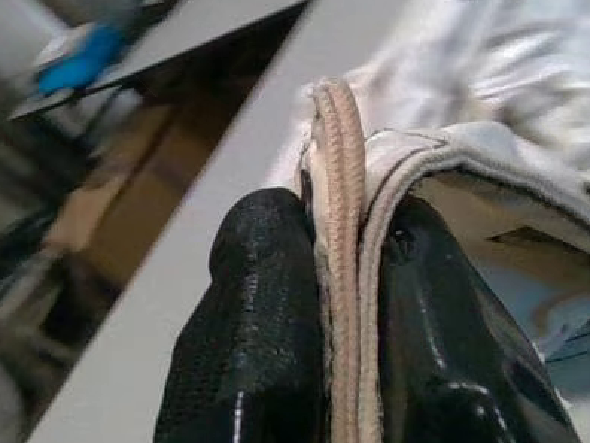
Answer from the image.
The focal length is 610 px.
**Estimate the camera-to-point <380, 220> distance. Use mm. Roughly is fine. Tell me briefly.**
75 millimeters, roughly.

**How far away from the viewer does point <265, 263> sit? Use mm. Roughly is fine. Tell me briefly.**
It's 69 millimeters away.

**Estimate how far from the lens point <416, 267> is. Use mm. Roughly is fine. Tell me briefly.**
68 millimeters.

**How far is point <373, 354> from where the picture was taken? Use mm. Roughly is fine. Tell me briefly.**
The camera is 68 millimeters from point <373, 354>.

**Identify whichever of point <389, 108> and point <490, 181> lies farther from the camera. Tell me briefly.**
It would be point <389, 108>.

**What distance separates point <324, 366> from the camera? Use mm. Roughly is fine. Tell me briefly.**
About 62 millimeters from the camera.

